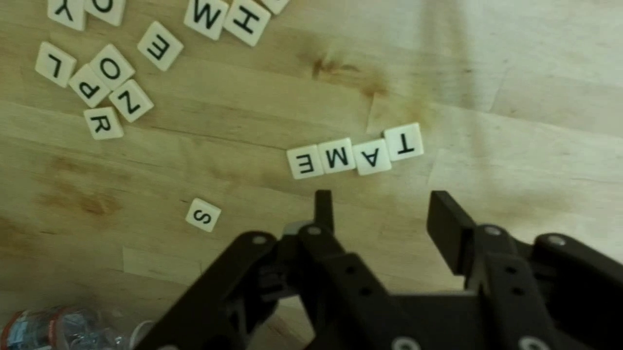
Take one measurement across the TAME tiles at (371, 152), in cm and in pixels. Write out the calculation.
True size ≈ 7.6 cm
Edges: (291, 170), (422, 142)
Size in the image = √((422 − 291)² + (170 − 142)²) = 134 px
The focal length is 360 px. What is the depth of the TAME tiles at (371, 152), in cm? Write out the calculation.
Depth = focal length × true size ÷ size in the image = 360 × 7.6 ÷ 134 = 20.4 cm
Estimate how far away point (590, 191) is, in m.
0.198
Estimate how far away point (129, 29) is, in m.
0.191
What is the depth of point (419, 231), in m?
0.222
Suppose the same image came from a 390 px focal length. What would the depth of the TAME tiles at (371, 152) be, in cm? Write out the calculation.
Depth = focal length × true size ÷ size in the image = 390 × 7.6 ÷ 134 = 22.1 cm
